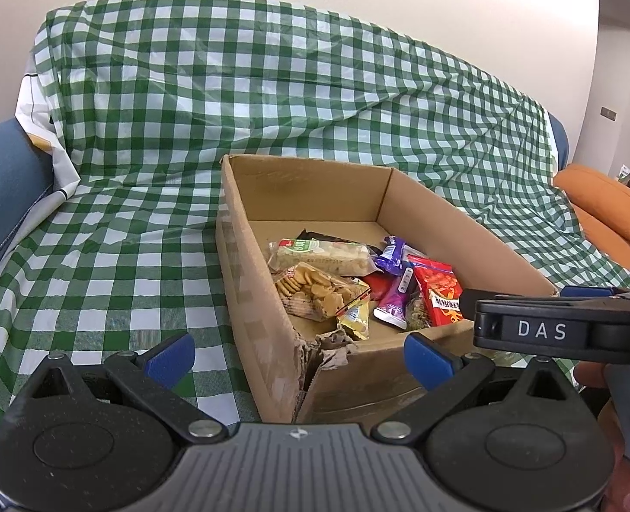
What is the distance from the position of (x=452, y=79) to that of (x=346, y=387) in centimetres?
93.6

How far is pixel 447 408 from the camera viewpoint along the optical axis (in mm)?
68

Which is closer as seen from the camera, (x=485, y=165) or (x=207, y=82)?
(x=207, y=82)

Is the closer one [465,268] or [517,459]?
[517,459]

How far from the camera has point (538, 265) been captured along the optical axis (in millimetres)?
630

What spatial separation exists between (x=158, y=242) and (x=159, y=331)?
178 mm

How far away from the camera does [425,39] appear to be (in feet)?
2.48

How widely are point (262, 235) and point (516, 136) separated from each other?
103.5cm

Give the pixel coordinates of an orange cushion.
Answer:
(604, 198)

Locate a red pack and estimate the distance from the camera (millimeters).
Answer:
(437, 291), 329 millimeters

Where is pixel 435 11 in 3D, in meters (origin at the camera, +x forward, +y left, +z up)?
(0.729, -0.382, 0.753)

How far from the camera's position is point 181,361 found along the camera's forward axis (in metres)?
0.11

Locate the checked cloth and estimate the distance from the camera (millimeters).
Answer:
[137,237], 419 millimeters

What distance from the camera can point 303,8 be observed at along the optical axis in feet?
1.95

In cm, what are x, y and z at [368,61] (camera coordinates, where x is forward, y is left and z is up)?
(68.0, -13.6, 47.7)

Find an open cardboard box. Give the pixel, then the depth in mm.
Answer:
(258, 280), 205 mm

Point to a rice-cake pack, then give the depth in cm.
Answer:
[327,256], 36.0 cm

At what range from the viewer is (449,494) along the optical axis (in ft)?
0.13

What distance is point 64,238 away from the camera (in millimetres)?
373

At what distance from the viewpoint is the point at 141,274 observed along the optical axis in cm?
36.3

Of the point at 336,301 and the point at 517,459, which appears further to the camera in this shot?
the point at 336,301

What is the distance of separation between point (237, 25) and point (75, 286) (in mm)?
597
